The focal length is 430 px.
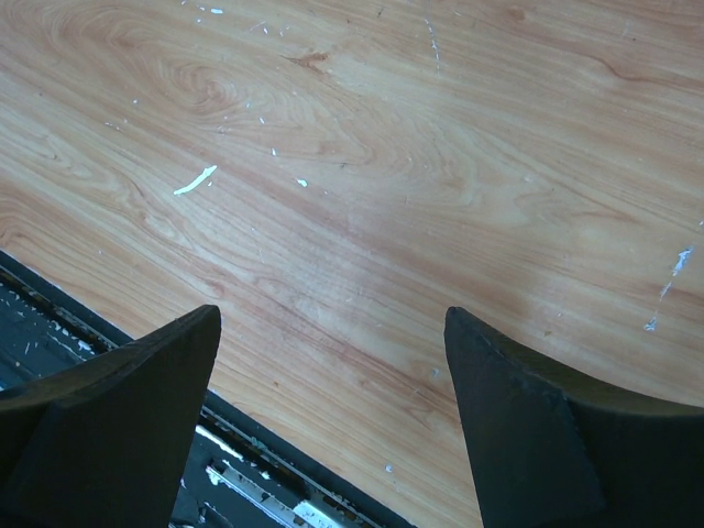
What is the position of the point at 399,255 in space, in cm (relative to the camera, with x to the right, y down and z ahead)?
(2.7, -0.3, 22.9)

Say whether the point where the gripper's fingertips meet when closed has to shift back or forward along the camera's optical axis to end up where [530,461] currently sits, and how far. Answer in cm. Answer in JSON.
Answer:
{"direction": "back", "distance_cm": 6.8}

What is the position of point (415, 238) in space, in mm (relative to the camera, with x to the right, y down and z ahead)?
(35, -12, 227)

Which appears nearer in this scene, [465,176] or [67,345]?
[465,176]

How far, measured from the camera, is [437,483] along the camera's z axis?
0.221 metres

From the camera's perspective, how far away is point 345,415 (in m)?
0.235

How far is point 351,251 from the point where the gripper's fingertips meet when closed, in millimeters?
92

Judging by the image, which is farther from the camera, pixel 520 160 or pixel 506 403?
pixel 520 160

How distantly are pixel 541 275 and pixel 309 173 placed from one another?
0.135 meters

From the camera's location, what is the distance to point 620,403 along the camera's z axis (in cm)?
6.7

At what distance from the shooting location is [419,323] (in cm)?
22.5

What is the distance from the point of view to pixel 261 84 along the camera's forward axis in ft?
0.835

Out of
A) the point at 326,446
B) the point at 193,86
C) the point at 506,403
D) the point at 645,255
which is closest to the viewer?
the point at 506,403

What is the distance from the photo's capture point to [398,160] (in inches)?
9.08

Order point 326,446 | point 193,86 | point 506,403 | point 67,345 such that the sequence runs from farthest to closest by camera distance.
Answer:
point 67,345 → point 193,86 → point 326,446 → point 506,403

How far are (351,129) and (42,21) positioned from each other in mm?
251

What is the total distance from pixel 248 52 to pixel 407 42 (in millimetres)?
97

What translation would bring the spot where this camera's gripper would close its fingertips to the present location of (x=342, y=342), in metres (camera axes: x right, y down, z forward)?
(0.003, 0.025, 0.088)

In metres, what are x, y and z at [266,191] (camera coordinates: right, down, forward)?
(-0.048, -0.041, 0.252)

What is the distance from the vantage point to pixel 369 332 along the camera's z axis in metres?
0.233

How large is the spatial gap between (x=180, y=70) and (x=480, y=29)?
182mm

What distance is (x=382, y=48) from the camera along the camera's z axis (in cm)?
23.4

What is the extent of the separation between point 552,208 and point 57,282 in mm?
317

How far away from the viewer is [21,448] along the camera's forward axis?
0.197 ft

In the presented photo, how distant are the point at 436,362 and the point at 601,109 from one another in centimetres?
14.8

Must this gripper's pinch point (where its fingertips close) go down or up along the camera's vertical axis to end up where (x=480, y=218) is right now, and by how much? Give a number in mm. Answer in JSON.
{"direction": "up", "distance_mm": 41}

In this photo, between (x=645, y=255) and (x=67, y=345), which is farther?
(x=67, y=345)
